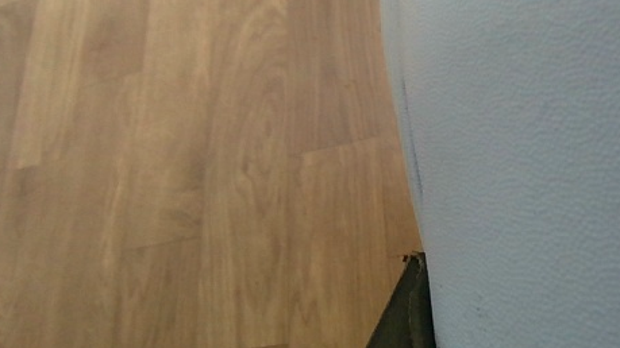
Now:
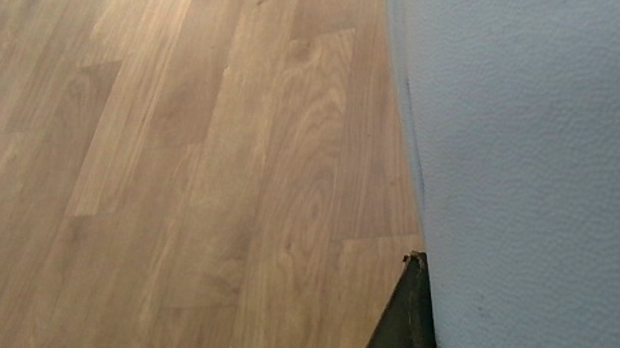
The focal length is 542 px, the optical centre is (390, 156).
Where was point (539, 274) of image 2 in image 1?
moved
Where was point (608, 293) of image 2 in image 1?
moved
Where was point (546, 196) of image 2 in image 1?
moved
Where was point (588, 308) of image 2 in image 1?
moved
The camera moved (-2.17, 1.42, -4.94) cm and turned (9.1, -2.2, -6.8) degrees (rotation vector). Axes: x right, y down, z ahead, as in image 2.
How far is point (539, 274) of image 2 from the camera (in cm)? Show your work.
In image 1: it moved, so can't triangulate
Estimated depth ≈ 6.5 cm
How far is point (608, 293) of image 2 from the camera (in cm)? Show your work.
In image 1: it moved, so can't triangulate
Estimated depth ≈ 6.2 cm
